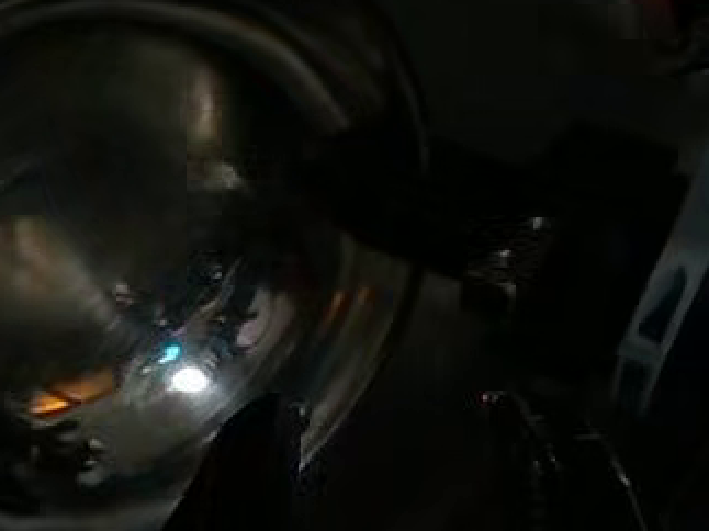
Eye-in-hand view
Q1. Please report the distance between the lens and the surface at [233, 93]. (in metres)
A1. The camera's distance to the surface at [233, 93] comes out to 0.216 m.

Q2. What distance separates the surface at [154, 80] from the camera, in metres?
A2. In camera coordinates, the surface at [154, 80] has a depth of 0.203 m.

Q3. Estimate the real-world distance between the surface at [301, 222] and the surface at [154, 80]. (in metres)
A3. distance from the surface at [301, 222] to the surface at [154, 80] is roughly 0.051 m

